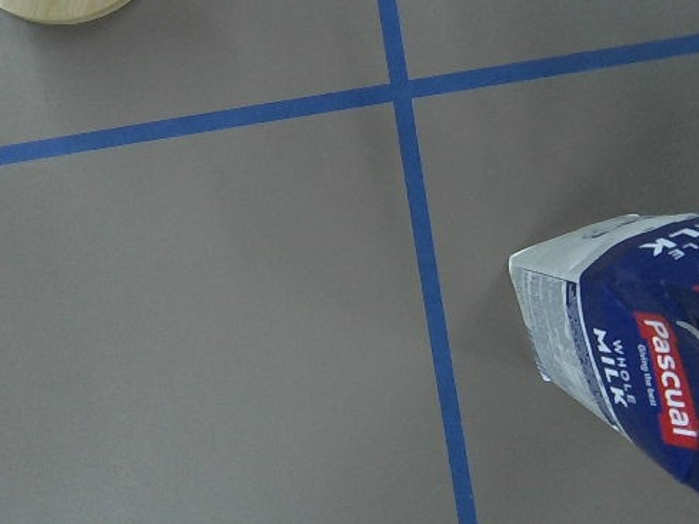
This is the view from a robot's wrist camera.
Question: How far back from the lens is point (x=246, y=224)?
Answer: 14.2 inches.

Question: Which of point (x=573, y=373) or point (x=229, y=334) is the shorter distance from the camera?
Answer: Point (x=573, y=373) is the nearer one.

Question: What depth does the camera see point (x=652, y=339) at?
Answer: Close to 8.7 inches.

